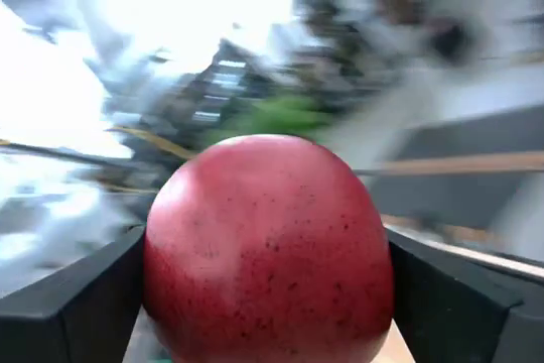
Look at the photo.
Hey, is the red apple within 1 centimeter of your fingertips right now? Nope
